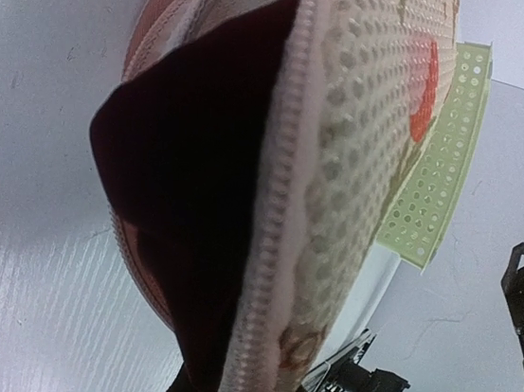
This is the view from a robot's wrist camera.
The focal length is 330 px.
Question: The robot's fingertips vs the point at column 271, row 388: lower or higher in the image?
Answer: In the image, the robot's fingertips appear higher than the point at column 271, row 388.

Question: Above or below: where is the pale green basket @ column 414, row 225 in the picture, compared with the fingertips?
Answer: In the picture, the pale green basket @ column 414, row 225 is above the fingertips.

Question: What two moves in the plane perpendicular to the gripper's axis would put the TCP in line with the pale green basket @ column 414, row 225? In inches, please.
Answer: The alignment correction needed for the pale green basket @ column 414, row 225 in the gripper's frame is 8.1 in to the right and 5.0 in down.

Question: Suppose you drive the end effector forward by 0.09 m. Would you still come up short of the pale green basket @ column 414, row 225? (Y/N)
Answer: Y

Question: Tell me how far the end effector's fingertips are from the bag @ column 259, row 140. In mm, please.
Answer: The bag @ column 259, row 140 is 70 mm away.

